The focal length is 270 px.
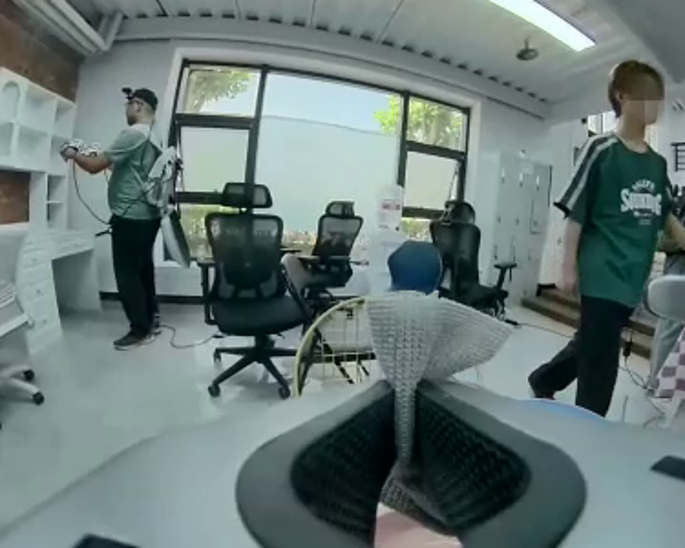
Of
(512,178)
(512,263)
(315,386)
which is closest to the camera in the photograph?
(315,386)

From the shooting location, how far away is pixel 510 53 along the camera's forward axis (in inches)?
77.19

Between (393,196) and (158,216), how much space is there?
1.957 meters

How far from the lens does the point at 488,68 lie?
92.40 inches

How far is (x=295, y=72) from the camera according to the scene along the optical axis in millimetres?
2577

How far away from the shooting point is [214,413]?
4.300 feet

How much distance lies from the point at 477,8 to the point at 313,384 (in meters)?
3.110

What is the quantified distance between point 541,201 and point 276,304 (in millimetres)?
3066

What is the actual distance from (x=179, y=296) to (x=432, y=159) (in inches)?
126.69

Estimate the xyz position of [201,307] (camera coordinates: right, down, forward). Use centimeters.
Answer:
(-136.6, 34.2, 263.9)

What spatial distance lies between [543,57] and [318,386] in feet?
11.825

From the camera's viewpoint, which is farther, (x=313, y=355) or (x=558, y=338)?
(x=558, y=338)

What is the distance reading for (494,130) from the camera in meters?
2.773

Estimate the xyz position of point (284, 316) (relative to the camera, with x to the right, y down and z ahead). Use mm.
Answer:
(-305, 224, 1458)

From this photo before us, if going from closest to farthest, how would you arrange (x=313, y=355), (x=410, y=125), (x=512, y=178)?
(x=313, y=355) → (x=512, y=178) → (x=410, y=125)

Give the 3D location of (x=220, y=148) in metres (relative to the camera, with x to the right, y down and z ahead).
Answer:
(-1.341, -1.284, 2.710)

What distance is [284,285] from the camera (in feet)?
6.313

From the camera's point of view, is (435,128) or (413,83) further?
(435,128)

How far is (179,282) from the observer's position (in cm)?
270.2

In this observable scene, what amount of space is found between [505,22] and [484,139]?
1.415 meters

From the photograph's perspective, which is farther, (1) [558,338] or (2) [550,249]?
(2) [550,249]

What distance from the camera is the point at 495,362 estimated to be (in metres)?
1.762

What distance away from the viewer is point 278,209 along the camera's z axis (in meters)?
2.930
